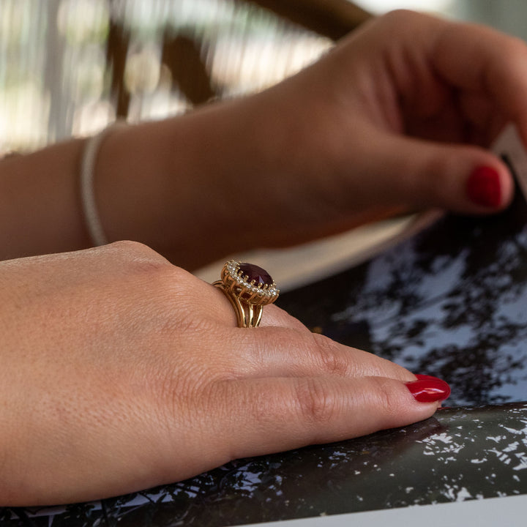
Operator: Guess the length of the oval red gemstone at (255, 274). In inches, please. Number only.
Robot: 0.5
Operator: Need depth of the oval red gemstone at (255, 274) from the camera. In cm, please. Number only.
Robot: 27.9
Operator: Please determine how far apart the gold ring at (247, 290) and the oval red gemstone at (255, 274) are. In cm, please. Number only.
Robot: 0.7
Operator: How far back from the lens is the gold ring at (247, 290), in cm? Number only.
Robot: 27.5
